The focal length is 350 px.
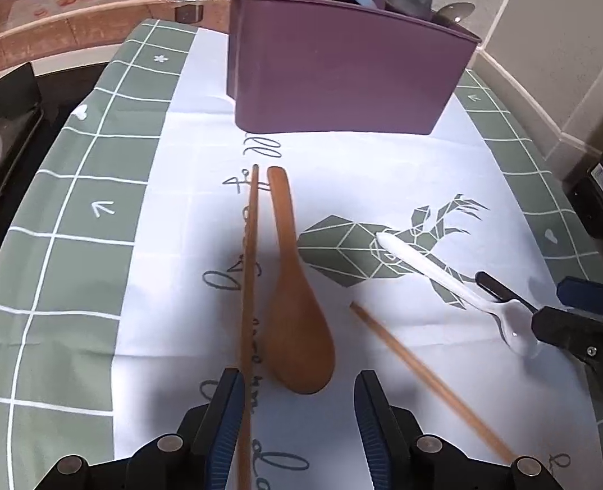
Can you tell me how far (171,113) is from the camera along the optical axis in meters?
0.243

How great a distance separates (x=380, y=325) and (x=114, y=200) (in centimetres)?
16.8

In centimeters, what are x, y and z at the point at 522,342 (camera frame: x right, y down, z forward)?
(13.9, 5.6, 17.7)

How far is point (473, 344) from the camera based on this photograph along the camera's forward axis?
174mm

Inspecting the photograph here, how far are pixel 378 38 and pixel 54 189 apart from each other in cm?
22.6

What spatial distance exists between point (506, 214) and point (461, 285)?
4.16 inches

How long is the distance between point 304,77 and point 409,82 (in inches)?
3.31

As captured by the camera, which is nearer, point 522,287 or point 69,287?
point 69,287

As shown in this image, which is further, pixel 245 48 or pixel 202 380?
pixel 245 48

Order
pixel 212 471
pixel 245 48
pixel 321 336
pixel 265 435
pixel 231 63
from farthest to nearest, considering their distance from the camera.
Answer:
pixel 231 63, pixel 245 48, pixel 321 336, pixel 265 435, pixel 212 471

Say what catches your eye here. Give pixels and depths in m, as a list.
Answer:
- wooden spoon [296,311]: 0.166 m
- purple utensil holder [340,70]: 0.215 m

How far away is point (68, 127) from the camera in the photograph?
0.201 metres

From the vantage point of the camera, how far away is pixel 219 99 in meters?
0.264

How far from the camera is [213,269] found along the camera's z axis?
0.571ft

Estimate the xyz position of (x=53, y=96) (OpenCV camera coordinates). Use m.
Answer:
(-0.228, -0.148, 0.240)

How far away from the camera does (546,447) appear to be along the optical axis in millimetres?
142

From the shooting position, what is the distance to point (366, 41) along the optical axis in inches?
7.82

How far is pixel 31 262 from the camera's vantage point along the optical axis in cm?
14.2
